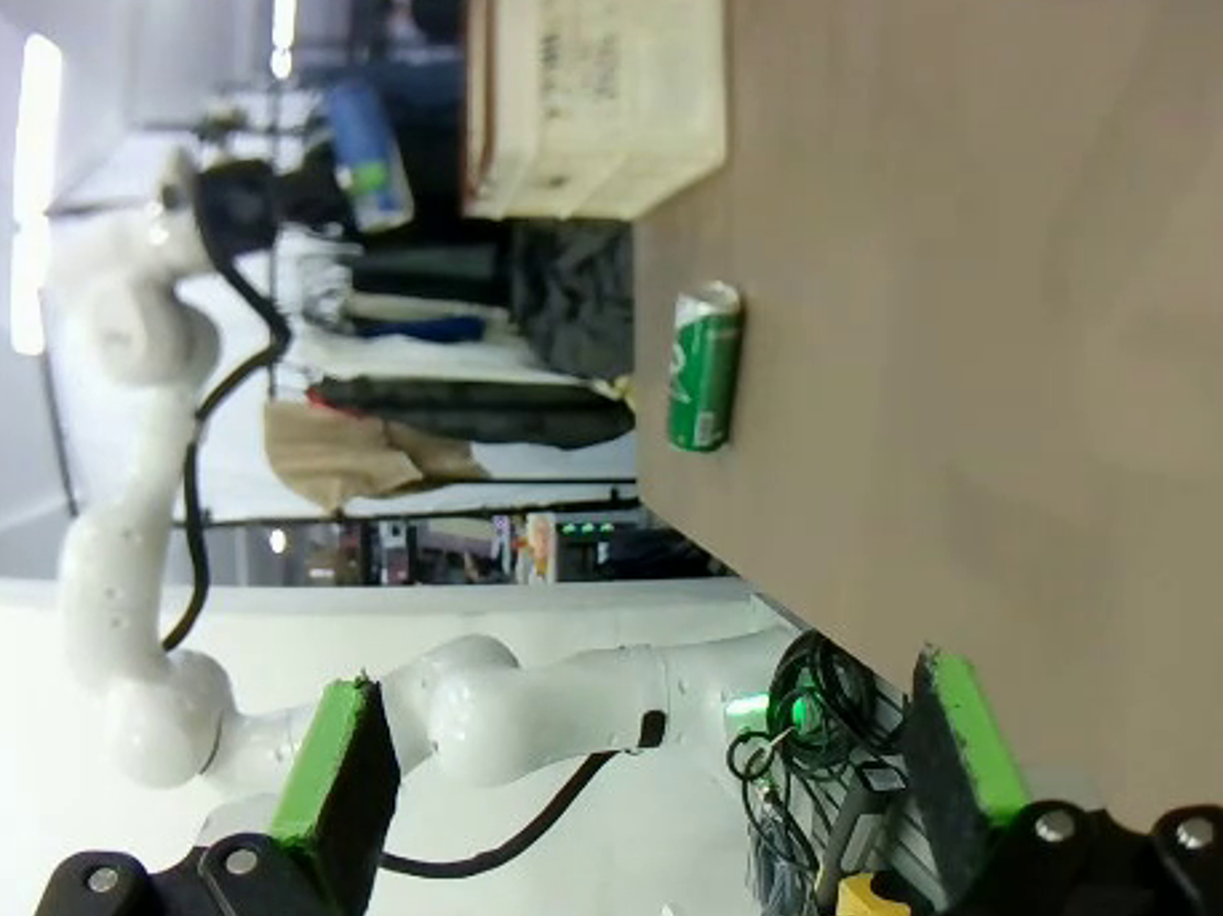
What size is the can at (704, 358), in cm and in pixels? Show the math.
Real size: about 13.9 cm
Edge pixels: (701, 450), (708, 285)
Size in the image = sqrt((708 - 701)^2 + (450 - 285)^2) = 165 px
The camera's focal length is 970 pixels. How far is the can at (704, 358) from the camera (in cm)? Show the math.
Depth = focal length * real size / size in the image = 970 * 13.9 / 165 = 81.7 cm
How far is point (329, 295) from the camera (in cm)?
202.6
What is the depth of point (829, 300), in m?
0.61
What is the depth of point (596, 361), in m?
2.03
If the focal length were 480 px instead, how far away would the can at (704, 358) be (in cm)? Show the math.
Depth = focal length * real size / size in the image = 480 * 13.9 / 165 = 40.4 cm
